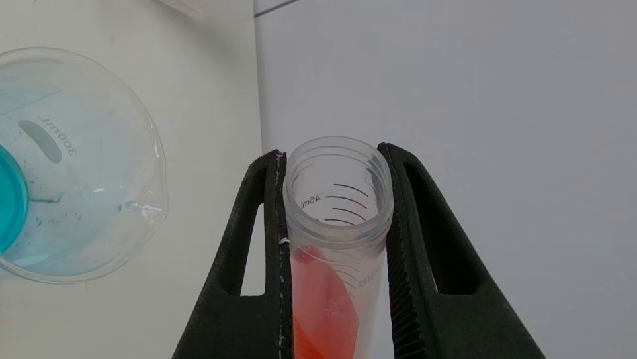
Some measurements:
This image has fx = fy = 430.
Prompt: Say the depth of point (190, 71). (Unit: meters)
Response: The depth is 0.351 meters.

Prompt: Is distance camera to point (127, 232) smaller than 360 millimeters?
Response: yes

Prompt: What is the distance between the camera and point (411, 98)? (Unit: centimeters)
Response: It's roughly 37.3 centimeters from the lens.

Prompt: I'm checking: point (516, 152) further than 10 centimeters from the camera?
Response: yes

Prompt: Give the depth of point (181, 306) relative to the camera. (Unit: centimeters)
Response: It's about 30.4 centimeters away.

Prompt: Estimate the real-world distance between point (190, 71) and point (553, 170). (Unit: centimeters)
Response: I'd say 29.1 centimeters.

